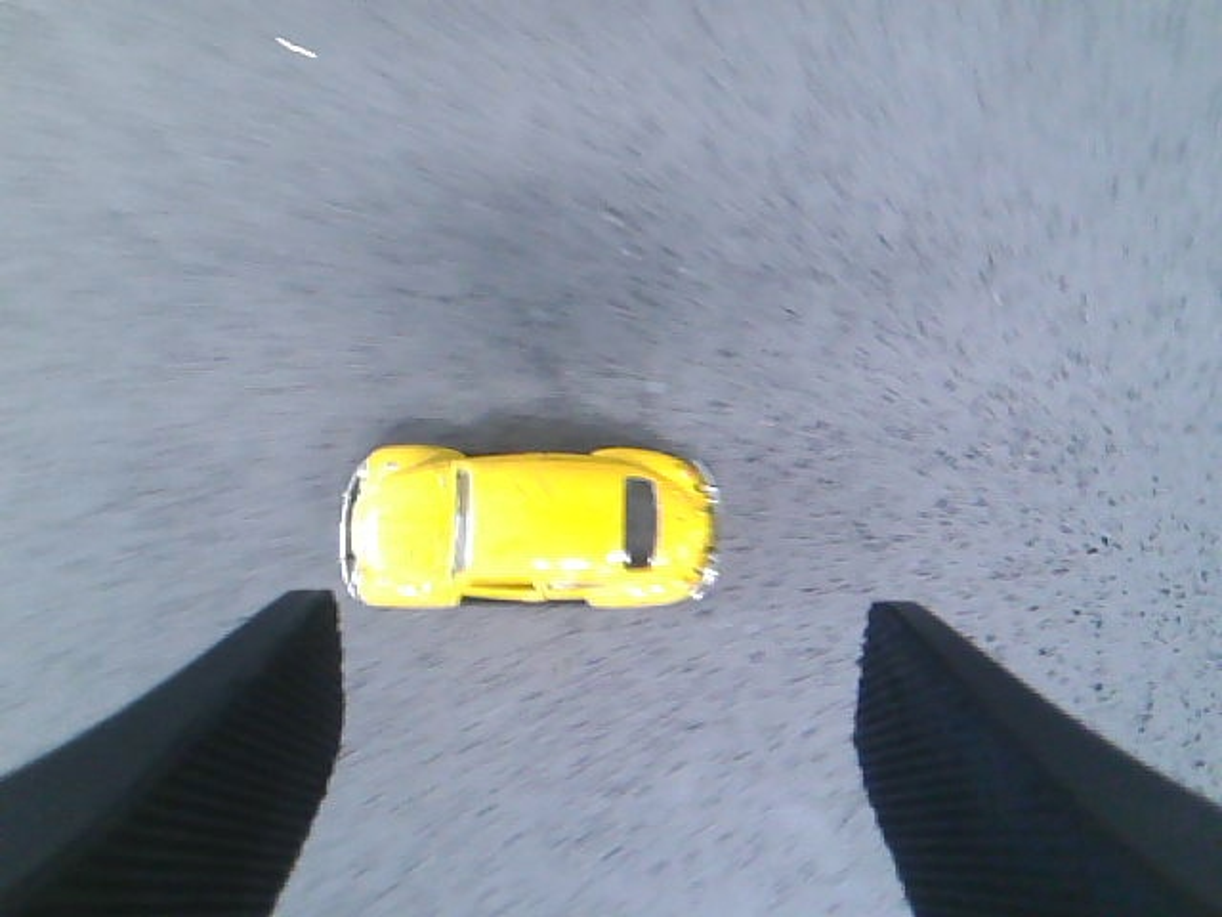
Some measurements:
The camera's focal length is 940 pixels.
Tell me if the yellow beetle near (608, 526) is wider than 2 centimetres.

Yes

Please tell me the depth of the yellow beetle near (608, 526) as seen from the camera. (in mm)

256 millimetres

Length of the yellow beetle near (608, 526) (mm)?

107 millimetres

